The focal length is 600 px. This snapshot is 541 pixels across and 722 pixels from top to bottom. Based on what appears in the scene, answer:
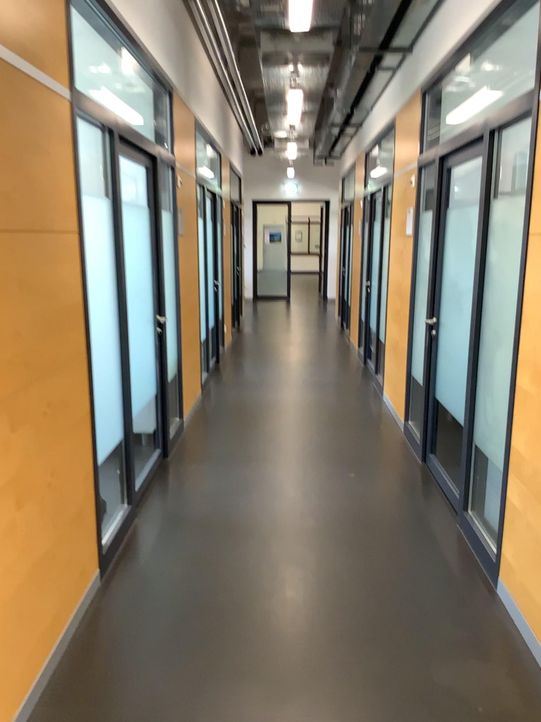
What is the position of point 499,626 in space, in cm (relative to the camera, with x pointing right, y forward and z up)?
(93, 243, -111)

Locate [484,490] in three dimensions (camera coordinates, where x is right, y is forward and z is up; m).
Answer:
(1.07, 2.98, -0.69)

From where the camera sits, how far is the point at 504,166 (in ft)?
9.32

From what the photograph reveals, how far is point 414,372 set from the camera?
4.63 meters

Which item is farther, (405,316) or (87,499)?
(405,316)

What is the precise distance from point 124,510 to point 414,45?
3.86 metres

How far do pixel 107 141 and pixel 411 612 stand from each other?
8.51 feet

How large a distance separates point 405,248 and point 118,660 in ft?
11.8

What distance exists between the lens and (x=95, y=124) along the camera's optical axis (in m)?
2.67

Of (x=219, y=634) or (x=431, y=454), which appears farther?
(x=431, y=454)

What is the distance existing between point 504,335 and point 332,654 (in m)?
1.60

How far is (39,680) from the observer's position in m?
2.08

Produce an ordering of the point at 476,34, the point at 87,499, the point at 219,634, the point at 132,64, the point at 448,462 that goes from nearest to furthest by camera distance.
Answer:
1. the point at 219,634
2. the point at 87,499
3. the point at 476,34
4. the point at 132,64
5. the point at 448,462

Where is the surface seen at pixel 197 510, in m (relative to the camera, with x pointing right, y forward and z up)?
(-0.42, 3.45, -0.91)

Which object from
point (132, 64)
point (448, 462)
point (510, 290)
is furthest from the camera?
point (448, 462)

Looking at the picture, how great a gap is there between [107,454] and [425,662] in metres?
2.42

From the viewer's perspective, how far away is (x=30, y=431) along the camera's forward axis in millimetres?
1976

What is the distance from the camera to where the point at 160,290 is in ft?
13.7

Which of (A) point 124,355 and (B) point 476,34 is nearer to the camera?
(B) point 476,34

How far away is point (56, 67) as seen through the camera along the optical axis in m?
2.19

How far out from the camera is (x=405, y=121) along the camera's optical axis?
468 centimetres

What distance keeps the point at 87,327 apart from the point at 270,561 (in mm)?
1416

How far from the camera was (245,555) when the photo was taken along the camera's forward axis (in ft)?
9.73
